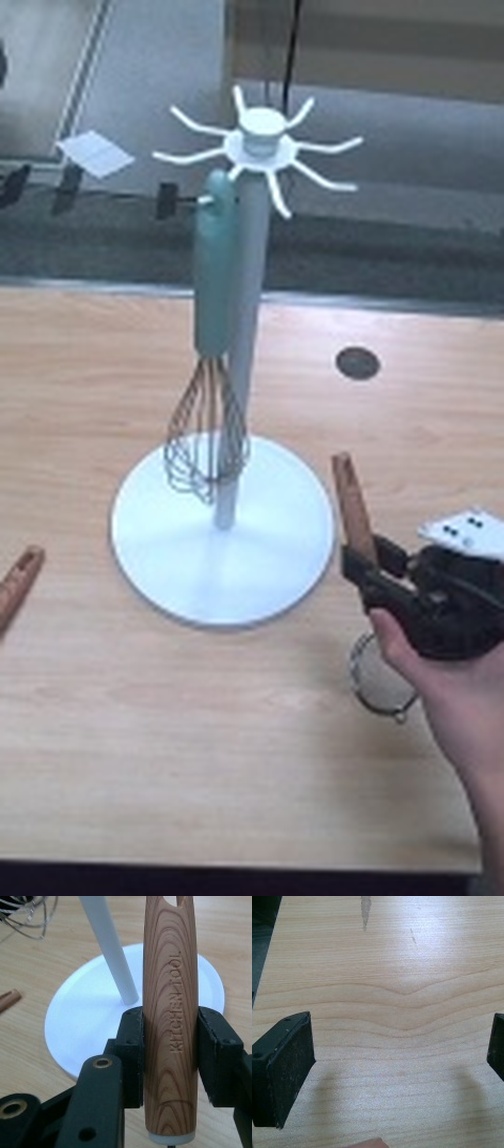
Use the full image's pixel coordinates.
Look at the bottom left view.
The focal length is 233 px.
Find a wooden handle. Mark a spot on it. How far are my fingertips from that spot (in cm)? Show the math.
Where the fingertips would meet: pixel (174, 1033), depth ≈ 11.2 cm
Wooden handle: pixel (170, 1015), depth ≈ 9.0 cm
Ahead = object depth − fingertip depth = 9.0 − 11.2 = -2.2 cm
Right of the fingertips ≈ -0.3 cm
Down from the fingertips ≈ -0.8 cm
Total distance = √(ahead² + right² + down²) = √((-2.2)² + (-0.3)² + (-0.8)²) = 2.4 cm
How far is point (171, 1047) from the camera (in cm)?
9.0
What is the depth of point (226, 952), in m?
0.305
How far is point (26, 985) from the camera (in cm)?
33.8
